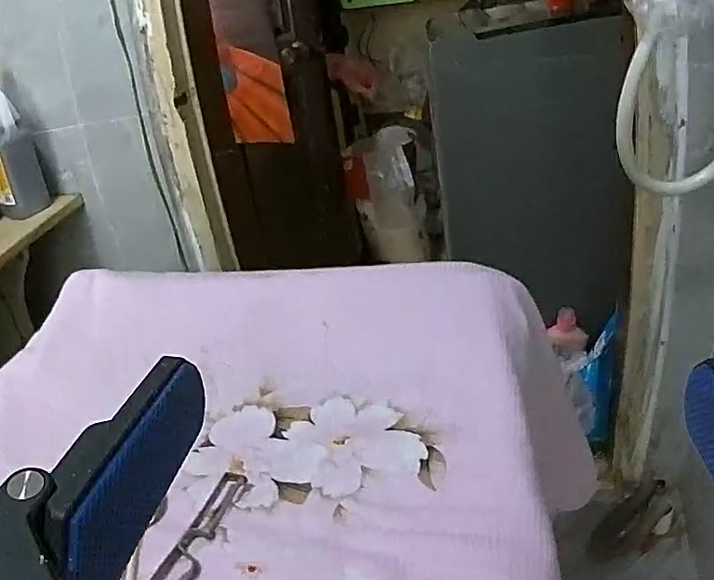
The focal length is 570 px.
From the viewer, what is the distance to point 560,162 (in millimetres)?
1087

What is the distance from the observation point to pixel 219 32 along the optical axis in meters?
1.55

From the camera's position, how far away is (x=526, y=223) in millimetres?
1172

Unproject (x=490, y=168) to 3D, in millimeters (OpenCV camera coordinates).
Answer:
(270, -244, 1121)

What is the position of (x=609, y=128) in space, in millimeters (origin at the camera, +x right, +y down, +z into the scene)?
(503, -316, 1034)

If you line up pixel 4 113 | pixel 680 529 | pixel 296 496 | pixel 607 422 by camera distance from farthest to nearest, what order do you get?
pixel 607 422
pixel 680 529
pixel 4 113
pixel 296 496

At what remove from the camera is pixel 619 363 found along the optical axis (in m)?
1.03

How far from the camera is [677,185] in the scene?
60.7 cm

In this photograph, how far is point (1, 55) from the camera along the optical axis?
2.701ft

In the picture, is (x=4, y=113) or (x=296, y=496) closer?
(x=296, y=496)

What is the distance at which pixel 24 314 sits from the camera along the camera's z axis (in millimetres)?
974

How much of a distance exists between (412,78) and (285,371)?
1629 mm

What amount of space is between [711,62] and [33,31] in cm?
104.4

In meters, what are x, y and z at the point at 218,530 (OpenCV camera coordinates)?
(-0.089, 0.152, 0.330)

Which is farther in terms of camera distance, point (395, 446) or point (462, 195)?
point (462, 195)

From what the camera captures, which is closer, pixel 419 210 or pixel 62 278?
pixel 62 278

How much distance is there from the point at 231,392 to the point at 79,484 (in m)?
0.38

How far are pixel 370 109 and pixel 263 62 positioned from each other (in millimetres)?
468

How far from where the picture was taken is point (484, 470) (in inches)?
13.25

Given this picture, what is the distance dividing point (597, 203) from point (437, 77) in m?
0.43

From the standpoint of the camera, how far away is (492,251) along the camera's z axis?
48.06 inches

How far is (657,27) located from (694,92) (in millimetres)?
182

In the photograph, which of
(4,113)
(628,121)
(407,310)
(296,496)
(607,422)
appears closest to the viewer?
(296,496)
